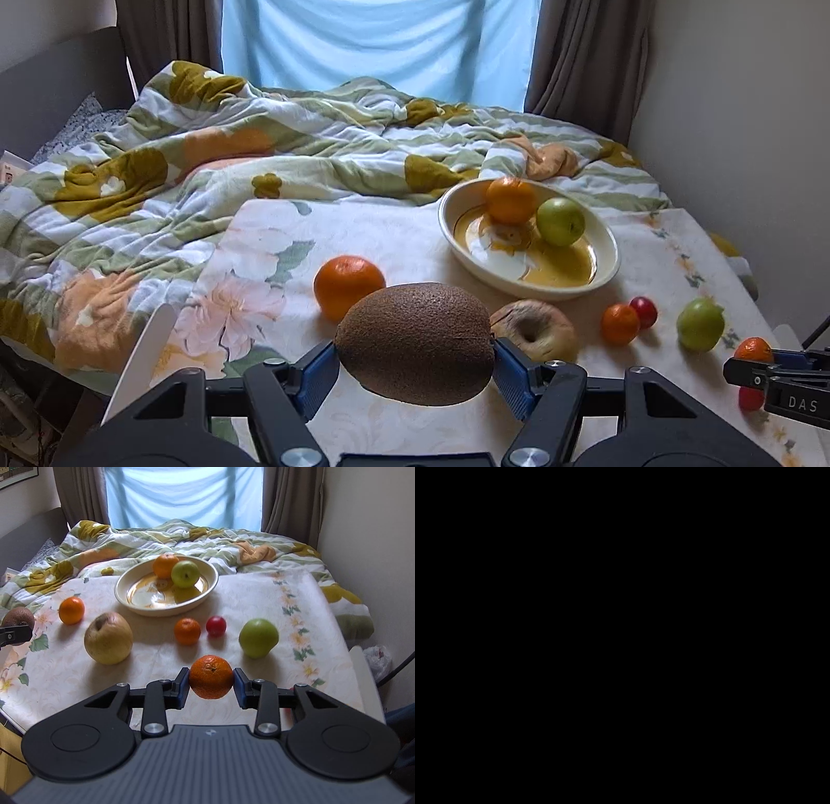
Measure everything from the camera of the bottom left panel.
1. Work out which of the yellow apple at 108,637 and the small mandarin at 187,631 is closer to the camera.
the yellow apple
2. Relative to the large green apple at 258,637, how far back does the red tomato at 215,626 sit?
4.3 cm
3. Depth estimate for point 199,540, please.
107.0 cm
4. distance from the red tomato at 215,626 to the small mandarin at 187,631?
4.3 cm
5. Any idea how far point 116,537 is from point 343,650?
106.8 cm
